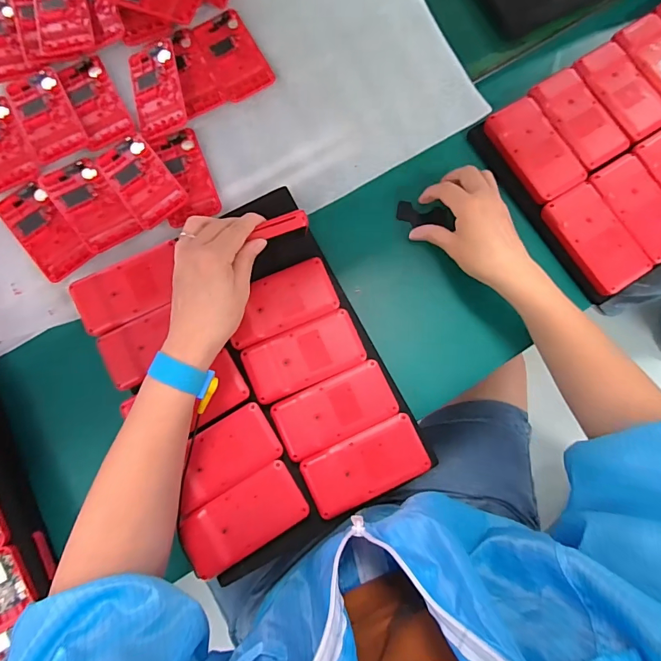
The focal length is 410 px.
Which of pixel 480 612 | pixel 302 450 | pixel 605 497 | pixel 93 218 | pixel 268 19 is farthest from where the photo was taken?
pixel 268 19

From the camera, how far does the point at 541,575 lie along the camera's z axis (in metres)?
0.275

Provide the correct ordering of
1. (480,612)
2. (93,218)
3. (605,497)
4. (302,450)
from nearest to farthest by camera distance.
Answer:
1. (480,612)
2. (605,497)
3. (302,450)
4. (93,218)

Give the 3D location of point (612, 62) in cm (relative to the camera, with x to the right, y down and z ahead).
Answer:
(33.4, -31.7, 48.4)

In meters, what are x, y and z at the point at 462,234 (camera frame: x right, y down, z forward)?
(0.136, -0.099, 0.422)

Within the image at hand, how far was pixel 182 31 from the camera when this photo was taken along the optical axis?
0.504 meters

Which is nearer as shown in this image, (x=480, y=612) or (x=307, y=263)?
(x=480, y=612)

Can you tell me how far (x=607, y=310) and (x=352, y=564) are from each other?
44.98 inches

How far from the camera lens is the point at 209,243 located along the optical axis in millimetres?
356

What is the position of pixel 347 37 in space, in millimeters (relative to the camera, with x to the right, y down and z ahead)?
(20, -344, 480)

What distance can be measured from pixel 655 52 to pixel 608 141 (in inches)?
5.30

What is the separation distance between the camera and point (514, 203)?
48.0cm

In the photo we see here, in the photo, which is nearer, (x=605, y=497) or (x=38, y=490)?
(x=605, y=497)

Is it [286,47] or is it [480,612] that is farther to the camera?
[286,47]

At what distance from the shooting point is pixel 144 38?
0.498 metres

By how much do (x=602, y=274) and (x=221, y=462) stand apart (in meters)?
0.447

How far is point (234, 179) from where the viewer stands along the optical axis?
0.471 m

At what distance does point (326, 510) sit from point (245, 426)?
11.3 centimetres

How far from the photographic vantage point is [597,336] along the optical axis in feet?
1.273

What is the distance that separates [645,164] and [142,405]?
578 millimetres

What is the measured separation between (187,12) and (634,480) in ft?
2.159

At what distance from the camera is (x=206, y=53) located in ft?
1.631

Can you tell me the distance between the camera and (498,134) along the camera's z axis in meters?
0.466
